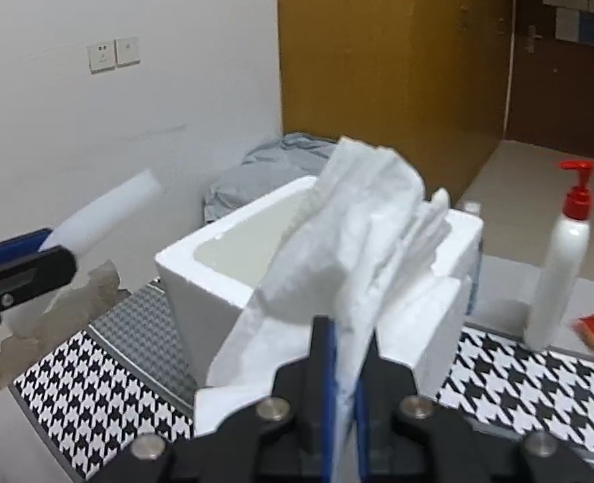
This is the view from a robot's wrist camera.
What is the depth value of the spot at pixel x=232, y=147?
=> Approximately 1.53 metres.
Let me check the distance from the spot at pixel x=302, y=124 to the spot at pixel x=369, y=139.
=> Approximately 0.32 metres.
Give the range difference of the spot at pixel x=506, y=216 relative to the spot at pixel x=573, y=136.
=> Approximately -0.84 metres.
